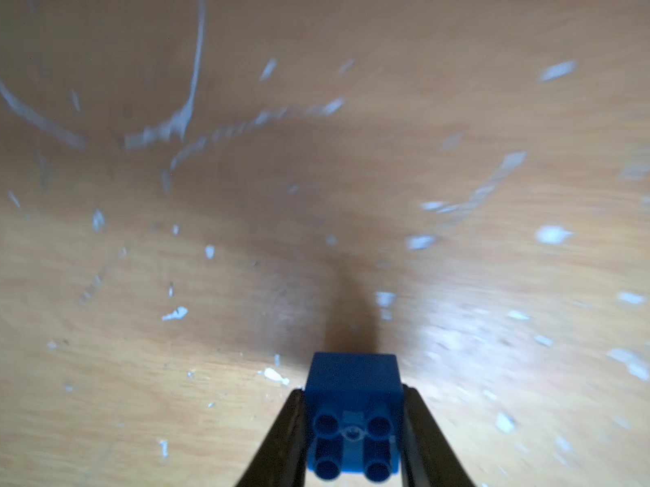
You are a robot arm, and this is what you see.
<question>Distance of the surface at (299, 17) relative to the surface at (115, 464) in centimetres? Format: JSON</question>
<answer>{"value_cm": 20.2}</answer>
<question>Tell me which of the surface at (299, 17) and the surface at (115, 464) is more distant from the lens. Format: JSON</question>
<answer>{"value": "surface at (115, 464)"}</answer>
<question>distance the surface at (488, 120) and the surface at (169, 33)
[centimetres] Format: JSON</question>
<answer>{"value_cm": 11.1}</answer>
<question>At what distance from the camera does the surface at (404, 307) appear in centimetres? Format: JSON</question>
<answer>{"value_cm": 10.7}</answer>
